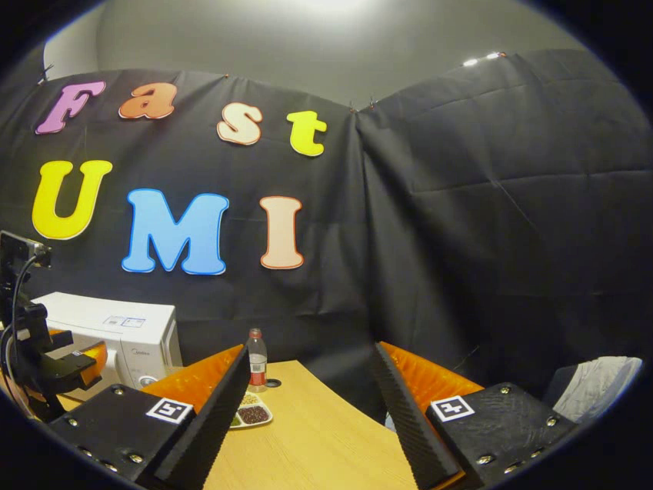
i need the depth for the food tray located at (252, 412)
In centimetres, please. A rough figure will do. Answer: Approximately 43 centimetres
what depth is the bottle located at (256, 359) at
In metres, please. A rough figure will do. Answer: Approximately 0.55 metres
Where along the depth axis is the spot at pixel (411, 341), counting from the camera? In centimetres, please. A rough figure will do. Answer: Approximately 76 centimetres
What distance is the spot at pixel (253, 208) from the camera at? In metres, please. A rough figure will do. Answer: Approximately 0.83 metres
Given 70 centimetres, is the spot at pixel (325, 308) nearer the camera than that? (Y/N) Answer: N
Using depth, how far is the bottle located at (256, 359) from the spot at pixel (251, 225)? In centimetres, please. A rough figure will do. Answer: Approximately 50 centimetres
